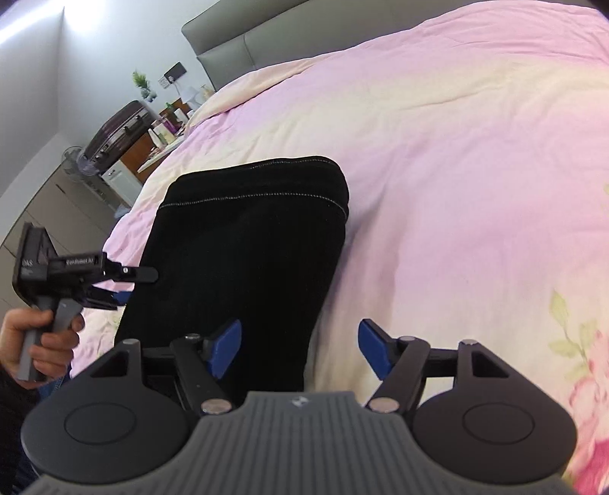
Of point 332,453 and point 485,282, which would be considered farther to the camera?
point 485,282

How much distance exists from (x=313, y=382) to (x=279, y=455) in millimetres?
180

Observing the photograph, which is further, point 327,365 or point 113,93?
point 113,93

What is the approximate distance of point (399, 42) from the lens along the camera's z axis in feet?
1.797

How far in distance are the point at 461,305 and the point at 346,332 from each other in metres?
0.092

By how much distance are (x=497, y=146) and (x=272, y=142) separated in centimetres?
38.4

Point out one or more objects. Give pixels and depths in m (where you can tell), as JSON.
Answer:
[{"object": "pants", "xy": [247, 248]}, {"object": "dark suitcase", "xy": [118, 130], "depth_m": 1.474}, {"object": "grey headboard", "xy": [236, 46], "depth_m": 1.044}, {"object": "floral pink duvet", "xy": [476, 152], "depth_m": 0.258}]

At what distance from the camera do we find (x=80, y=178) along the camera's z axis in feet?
7.253

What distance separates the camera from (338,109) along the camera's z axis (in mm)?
471

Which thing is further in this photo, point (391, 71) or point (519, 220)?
point (391, 71)

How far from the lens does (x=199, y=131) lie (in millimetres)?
837

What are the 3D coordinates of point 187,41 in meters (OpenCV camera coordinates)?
(-0.691, -1.257, 1.195)

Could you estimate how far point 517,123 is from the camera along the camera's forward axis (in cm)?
25.1

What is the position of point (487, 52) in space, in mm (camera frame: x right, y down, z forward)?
(376, -420, 375)

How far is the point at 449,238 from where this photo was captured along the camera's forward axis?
0.717 ft

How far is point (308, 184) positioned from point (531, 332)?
0.227 meters

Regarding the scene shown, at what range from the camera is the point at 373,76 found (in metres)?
0.500

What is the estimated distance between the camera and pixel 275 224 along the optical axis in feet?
0.812
